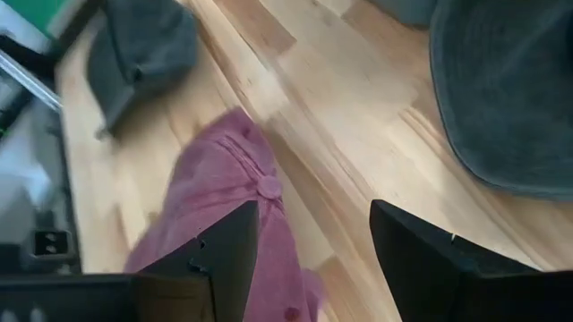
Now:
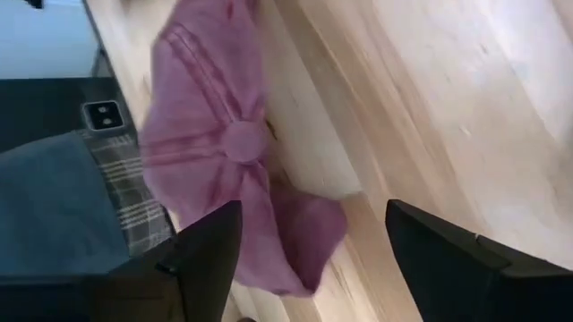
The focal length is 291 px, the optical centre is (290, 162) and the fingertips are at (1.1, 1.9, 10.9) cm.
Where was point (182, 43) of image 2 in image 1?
[223, 140]
